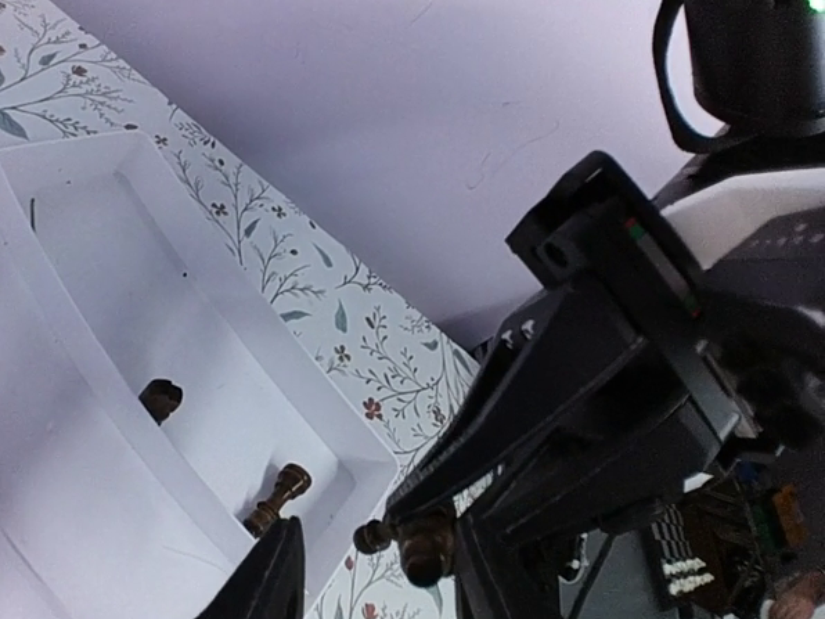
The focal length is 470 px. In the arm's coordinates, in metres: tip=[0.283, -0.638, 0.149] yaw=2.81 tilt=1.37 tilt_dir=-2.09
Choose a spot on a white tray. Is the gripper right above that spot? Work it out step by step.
White tray: at (122, 508)
Spot straight below the gripper: (164, 596)
Error right in the picture ≈ -0.029 m
Error up in the picture ≈ 0.032 m
Picture right, in the arm's axes = (cos(yaw), sin(yaw)) = (cos(2.81), sin(2.81)) = (-0.946, 0.326)
Picture up, in the arm's axes = (-sin(yaw), cos(yaw)) = (-0.326, -0.946)
Move = error right * picture right + error up * picture up = -0.029 * (-0.946, 0.326) + 0.032 * (-0.326, -0.946) = (0.017, -0.040) m
Goal = tip + move = (0.283, -0.638) + (0.017, -0.040) = (0.300, -0.678) m
Length of the move = sqrt(0.017^2 + (-0.040)^2) = 0.043 m
Lined up (within 0.02 m)? 0.043 >= 0.02, so no
